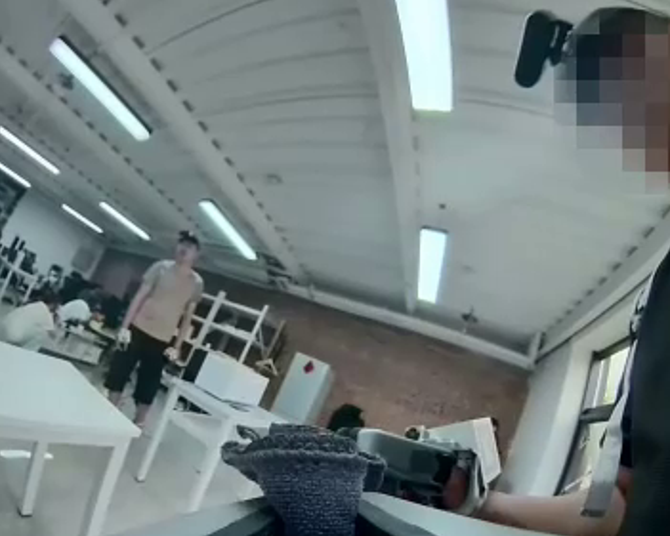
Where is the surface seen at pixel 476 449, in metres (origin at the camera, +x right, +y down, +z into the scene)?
(0.137, 0.160, 0.221)

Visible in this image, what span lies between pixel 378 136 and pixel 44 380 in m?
2.541

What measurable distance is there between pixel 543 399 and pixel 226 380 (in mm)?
3662

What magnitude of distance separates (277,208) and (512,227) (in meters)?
2.749

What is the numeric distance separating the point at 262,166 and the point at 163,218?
10.954ft

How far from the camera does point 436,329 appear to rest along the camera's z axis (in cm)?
406.1

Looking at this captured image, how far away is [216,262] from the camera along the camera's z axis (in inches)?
229.41

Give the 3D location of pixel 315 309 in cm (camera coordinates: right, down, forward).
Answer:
(-33.6, 73.8, 513.2)

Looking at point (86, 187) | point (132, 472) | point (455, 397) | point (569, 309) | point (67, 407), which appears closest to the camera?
point (67, 407)

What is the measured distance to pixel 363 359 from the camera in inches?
175.49

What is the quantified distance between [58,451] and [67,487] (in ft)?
1.462

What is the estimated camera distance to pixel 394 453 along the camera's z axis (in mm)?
190

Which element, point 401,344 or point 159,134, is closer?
point 159,134

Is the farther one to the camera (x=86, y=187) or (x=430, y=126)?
(x=86, y=187)

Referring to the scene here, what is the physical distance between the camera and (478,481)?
0.646 feet

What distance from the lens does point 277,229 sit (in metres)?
4.377

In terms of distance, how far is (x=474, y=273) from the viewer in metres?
3.319

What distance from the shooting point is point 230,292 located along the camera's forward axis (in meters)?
5.806

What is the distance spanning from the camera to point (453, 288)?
3820 mm

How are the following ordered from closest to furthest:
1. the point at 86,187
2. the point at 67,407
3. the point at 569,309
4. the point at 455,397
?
the point at 67,407 → the point at 569,309 → the point at 455,397 → the point at 86,187

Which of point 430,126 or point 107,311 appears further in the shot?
point 107,311

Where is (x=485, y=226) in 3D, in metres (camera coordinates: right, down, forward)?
(1.385, -0.433, 2.628)

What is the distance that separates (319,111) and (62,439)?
101.04 inches
